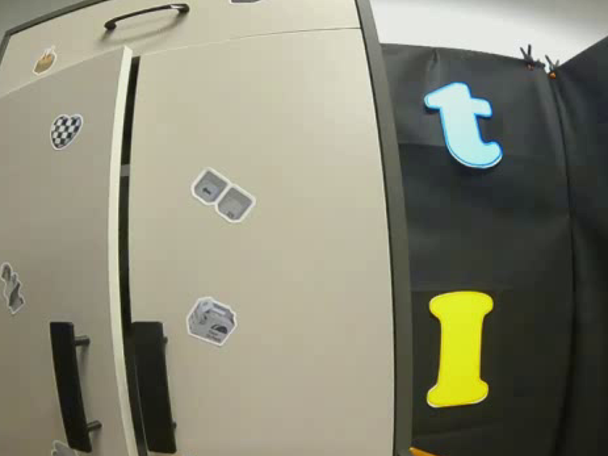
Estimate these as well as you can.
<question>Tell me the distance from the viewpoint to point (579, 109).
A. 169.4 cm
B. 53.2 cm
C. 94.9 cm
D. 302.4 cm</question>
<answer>C</answer>
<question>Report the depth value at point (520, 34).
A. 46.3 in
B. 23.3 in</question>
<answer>A</answer>
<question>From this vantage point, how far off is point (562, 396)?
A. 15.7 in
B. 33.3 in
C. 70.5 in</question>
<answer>B</answer>
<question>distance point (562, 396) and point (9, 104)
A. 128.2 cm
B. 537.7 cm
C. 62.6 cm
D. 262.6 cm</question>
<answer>A</answer>
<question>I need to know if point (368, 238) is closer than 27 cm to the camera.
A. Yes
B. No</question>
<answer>B</answer>
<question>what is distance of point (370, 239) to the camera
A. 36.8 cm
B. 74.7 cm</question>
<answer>A</answer>
